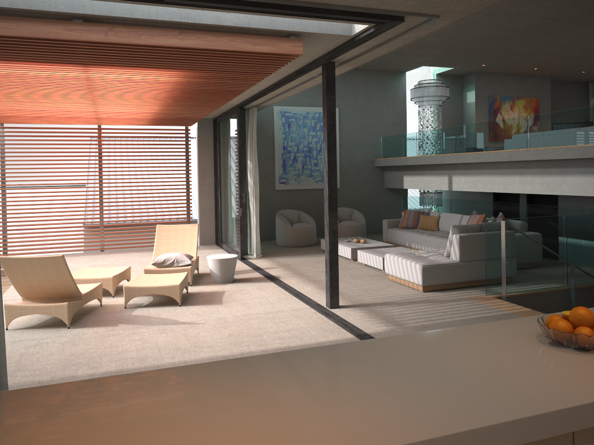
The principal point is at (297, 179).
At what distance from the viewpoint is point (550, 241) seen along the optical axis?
7.01 meters

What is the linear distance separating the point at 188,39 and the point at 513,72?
11.9 metres

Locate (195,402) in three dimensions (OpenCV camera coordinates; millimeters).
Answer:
(-324, 711, 1633)

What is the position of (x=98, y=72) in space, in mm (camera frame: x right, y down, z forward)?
(-2136, -1159, 5528)

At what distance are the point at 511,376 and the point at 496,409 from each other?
29 centimetres

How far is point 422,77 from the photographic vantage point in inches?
556

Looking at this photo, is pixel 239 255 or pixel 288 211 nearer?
pixel 239 255

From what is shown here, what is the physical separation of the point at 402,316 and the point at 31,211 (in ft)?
49.3

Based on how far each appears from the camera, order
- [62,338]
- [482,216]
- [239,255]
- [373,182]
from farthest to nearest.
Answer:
1. [373,182]
2. [239,255]
3. [482,216]
4. [62,338]

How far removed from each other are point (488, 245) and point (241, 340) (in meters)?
3.51

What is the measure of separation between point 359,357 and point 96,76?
4.94m

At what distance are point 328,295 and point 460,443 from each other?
4776 mm

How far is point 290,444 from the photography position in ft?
4.49

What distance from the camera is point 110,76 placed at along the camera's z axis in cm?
577

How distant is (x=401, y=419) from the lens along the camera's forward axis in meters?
1.50

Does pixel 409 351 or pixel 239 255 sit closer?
pixel 409 351

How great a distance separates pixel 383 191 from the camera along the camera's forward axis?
13.6 m

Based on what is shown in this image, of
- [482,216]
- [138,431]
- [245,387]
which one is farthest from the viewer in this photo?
[482,216]

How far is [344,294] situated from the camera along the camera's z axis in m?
6.85

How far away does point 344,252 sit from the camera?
9.57m

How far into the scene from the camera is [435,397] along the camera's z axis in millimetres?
1635

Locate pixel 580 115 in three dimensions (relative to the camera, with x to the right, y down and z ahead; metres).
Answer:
(4.30, -0.97, 7.77)
